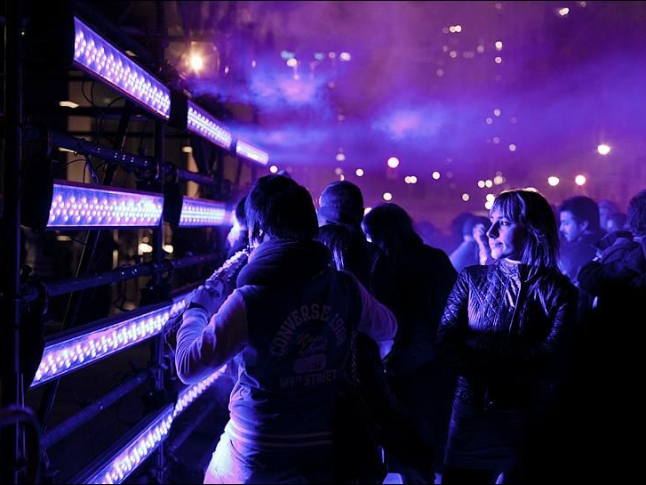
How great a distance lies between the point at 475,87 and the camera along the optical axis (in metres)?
28.1

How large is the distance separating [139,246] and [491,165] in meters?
28.7

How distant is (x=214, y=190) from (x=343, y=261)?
4023 mm

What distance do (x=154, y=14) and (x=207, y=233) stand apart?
308cm

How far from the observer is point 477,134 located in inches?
1242

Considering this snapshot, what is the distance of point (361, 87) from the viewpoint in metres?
16.8

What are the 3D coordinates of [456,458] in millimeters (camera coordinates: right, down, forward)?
(650, 1053, 2845)

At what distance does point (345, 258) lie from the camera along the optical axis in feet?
10.6

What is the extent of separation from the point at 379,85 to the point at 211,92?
39.4 ft

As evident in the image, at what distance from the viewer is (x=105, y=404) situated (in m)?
3.50

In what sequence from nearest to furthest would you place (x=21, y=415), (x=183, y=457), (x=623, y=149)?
(x=21, y=415) < (x=183, y=457) < (x=623, y=149)

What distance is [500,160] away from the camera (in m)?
33.0

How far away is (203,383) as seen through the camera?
204 inches

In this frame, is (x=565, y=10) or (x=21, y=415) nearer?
(x=21, y=415)

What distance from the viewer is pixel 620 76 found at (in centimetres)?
1662

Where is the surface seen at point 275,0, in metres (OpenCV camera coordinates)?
(-0.80, -4.03, 9.74)

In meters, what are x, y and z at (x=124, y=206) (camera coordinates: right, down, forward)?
(-1.19, -0.21, 3.52)

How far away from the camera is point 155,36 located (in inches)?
208

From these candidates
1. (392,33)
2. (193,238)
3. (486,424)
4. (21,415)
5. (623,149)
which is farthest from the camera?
(623,149)

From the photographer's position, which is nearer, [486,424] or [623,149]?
[486,424]

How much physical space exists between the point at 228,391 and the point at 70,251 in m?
6.67

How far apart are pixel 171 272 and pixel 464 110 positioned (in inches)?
906

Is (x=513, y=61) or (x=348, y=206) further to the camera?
(x=513, y=61)
